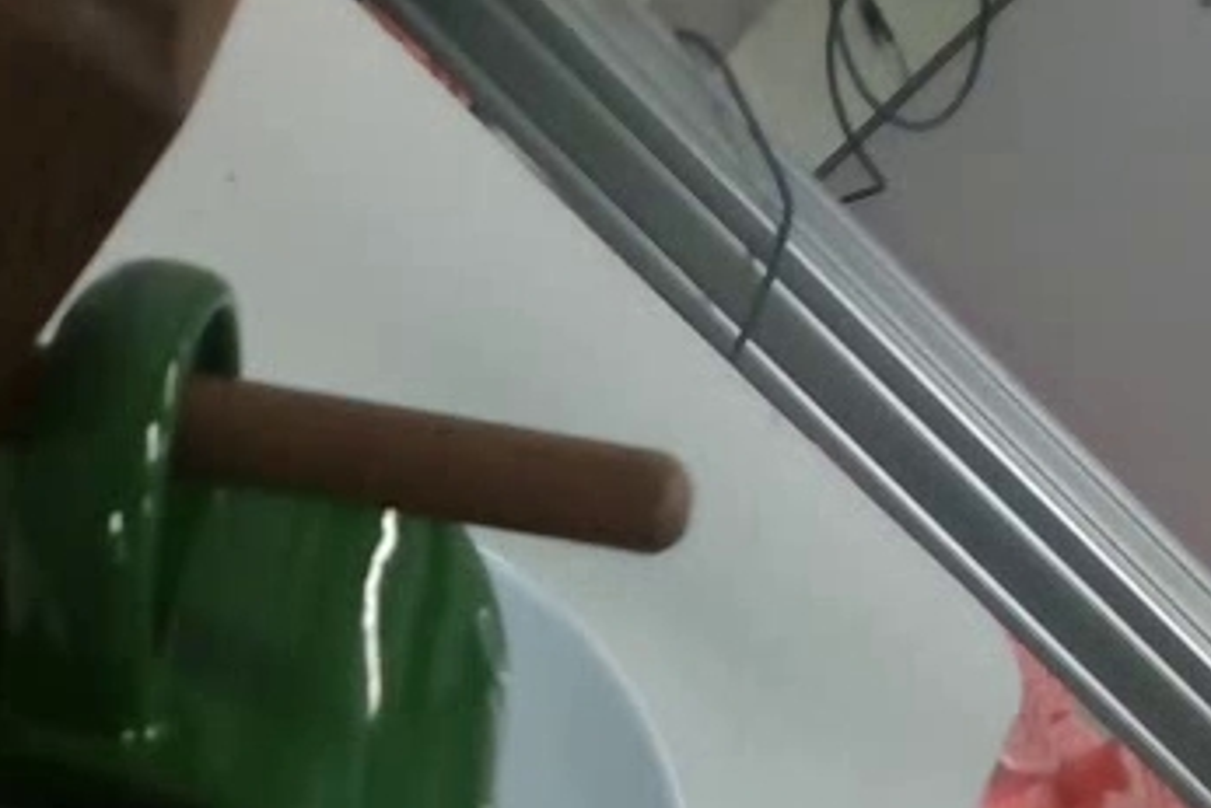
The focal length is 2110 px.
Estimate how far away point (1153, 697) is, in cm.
95.8
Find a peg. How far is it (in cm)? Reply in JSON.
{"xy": [439, 459], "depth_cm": 18.5}
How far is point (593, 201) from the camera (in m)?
0.900
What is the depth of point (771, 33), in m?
1.021
